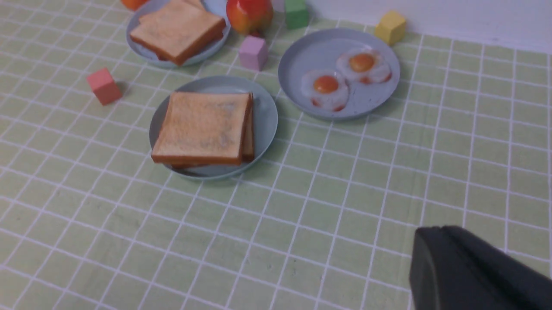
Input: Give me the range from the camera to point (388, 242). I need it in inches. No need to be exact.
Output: 19 inches.
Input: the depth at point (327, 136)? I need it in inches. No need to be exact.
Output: 22 inches.
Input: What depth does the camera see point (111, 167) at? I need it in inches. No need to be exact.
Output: 22 inches.
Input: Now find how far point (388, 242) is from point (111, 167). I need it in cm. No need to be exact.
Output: 39 centimeters.
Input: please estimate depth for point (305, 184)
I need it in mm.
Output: 525 millimeters.
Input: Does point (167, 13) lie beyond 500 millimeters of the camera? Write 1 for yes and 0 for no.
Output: 1
